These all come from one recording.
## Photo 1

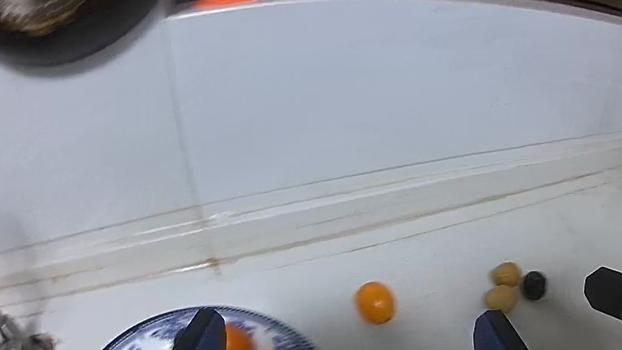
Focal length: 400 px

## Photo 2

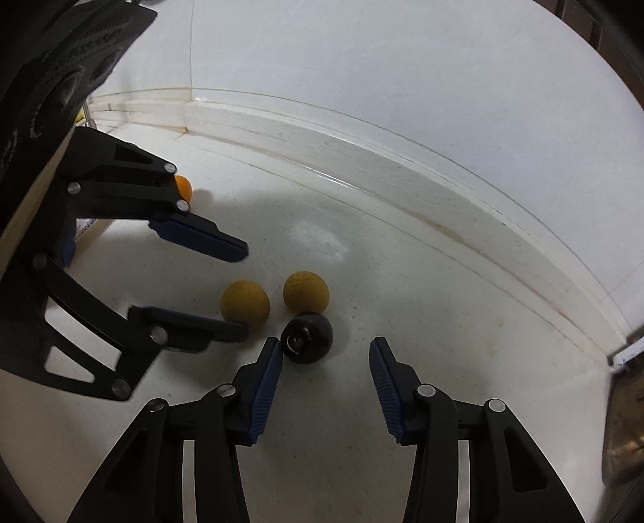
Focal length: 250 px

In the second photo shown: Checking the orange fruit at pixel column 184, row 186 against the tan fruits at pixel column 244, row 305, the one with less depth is the tan fruits.
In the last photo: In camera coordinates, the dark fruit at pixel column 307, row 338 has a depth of 0.112 m.
